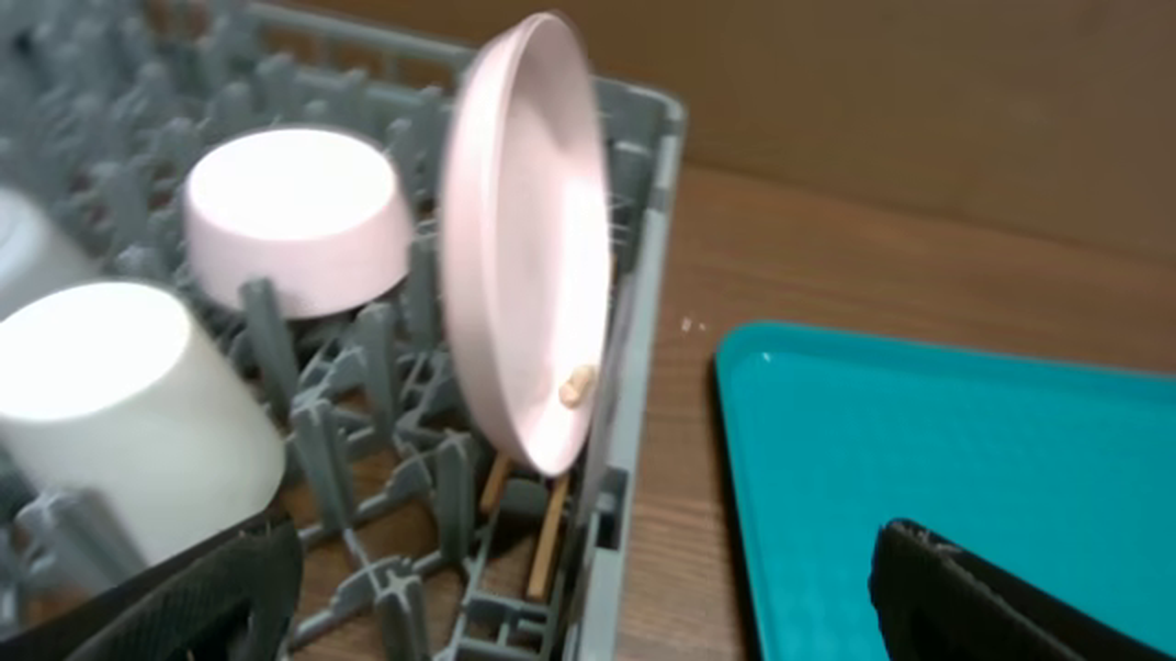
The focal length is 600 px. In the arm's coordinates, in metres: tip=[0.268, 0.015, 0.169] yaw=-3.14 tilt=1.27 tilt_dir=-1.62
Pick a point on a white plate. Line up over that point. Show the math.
White plate: at (524, 184)
Spot straight below the gripper: below the image
Offset right in the image ≈ -0.023 m
Offset up in the image ≈ 0.206 m
Image right, in the arm's axes = (cos(yaw), sin(yaw)) = (cos(-3.14), sin(-3.14)) = (-1.000, -0.002)
Image up, in the arm's axes = (-sin(yaw), cos(yaw)) = (0.002, -1.000)
Move = offset right * image right + offset up * image up = -0.023 * (-1.000, -0.002) + 0.206 * (0.002, -1.000) = (0.023, -0.206) m
Target = tip + move = (0.268, 0.015) + (0.023, -0.206) = (0.291, -0.191) m
Distance to move = sqrt(0.023^2 + (-0.206)^2) = 0.207 m
Lined up to begin with (within 0.02 m)? 0.207 >= 0.02, so no
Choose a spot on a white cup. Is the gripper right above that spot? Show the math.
White cup: at (133, 415)
Spot straight below the gripper: below the image
Offset right in the image ≈ -0.125 m
Offset up in the image ≈ 0.062 m
Image right, in the arm's axes = (cos(yaw), sin(yaw)) = (cos(-3.14), sin(-3.14)) = (-1.000, -0.002)
Image up, in the arm's axes = (-sin(yaw), cos(yaw)) = (0.002, -1.000)
Move = offset right * image right + offset up * image up = -0.125 * (-1.000, -0.002) + 0.062 * (0.002, -1.000) = (0.125, -0.062) m
Target = tip + move = (0.268, 0.015) + (0.125, -0.062) = (0.393, -0.047) m
Distance to move = sqrt(0.125^2 + (-0.062)^2) = 0.140 m
Lined up (within 0.02 m)? 0.140 >= 0.02, so no
